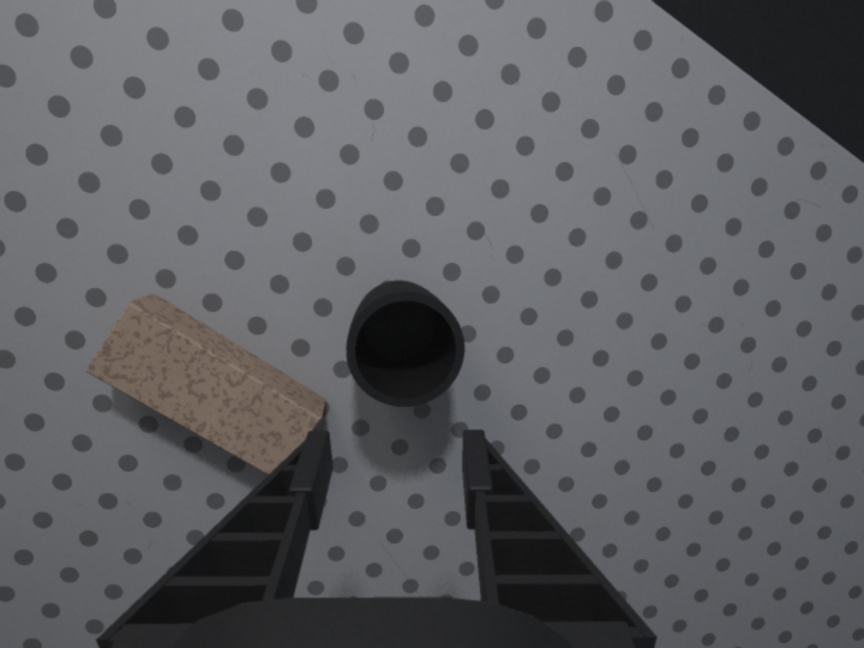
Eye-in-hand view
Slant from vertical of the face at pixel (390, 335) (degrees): 90
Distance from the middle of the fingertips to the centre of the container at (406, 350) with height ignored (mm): 14
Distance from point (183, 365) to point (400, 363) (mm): 92
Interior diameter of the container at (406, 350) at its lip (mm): 38
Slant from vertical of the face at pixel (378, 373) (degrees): 2
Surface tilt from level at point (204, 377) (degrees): 0
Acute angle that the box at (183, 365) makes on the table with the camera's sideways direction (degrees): 36
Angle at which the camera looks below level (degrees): 76
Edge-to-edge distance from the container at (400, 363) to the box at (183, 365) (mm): 28
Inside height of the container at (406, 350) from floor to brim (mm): 48
